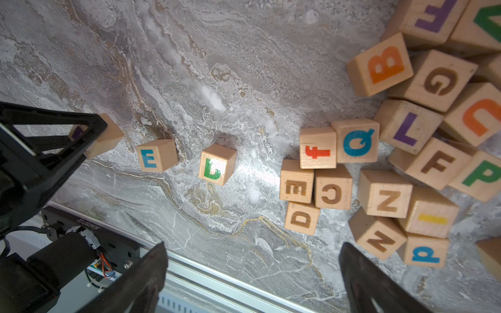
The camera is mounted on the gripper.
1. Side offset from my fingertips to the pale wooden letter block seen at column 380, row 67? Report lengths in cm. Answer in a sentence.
The side offset from the fingertips to the pale wooden letter block seen at column 380, row 67 works out to 9.0 centimeters to the right.
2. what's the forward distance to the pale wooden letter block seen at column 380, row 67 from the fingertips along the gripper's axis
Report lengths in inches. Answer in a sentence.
Along where the gripper points, the separation between its tips and the pale wooden letter block seen at column 380, row 67 is 2.9 inches.
